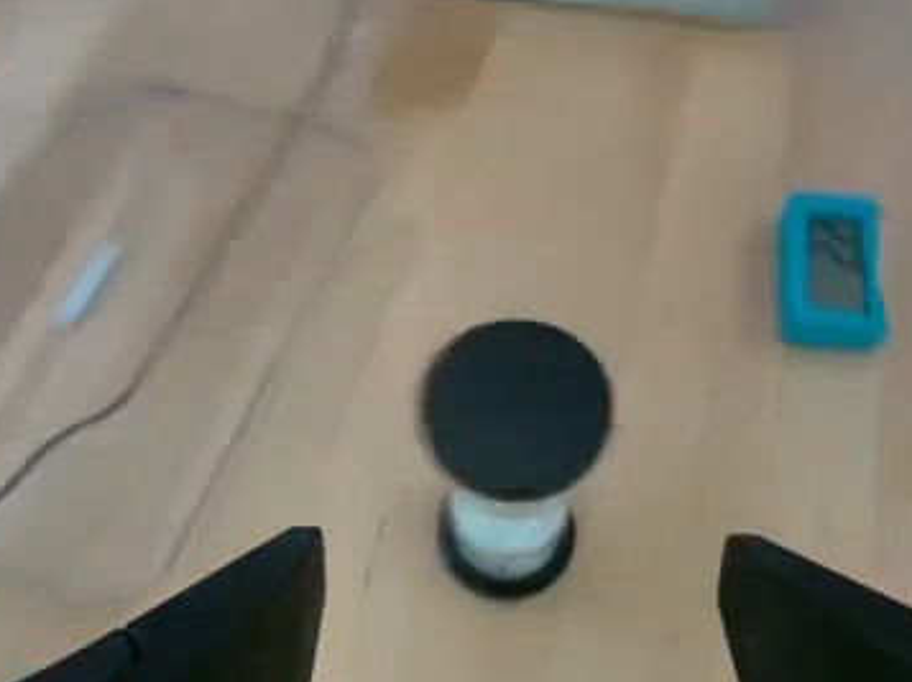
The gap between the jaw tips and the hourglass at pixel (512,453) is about 0.085 m.
